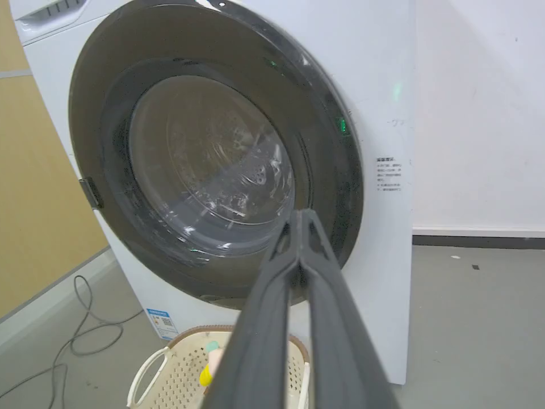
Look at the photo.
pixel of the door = <205, 165>
